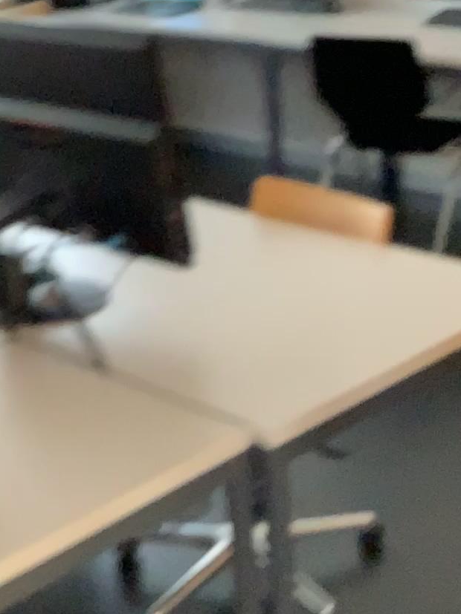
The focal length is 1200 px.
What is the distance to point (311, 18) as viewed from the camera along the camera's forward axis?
4.79 metres

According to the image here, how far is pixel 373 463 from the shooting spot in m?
2.95

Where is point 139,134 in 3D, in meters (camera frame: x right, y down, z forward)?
(-0.15, -0.28, 1.97)

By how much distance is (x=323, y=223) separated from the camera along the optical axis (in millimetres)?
2464

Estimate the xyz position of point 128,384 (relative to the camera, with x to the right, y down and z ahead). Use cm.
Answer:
(-15, 12, 179)

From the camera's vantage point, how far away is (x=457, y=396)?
3334mm

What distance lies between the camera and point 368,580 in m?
2.52

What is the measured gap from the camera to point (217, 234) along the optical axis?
8.04 feet

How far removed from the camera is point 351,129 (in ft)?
14.3

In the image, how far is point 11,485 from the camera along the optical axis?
154 cm

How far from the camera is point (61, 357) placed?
6.25 ft
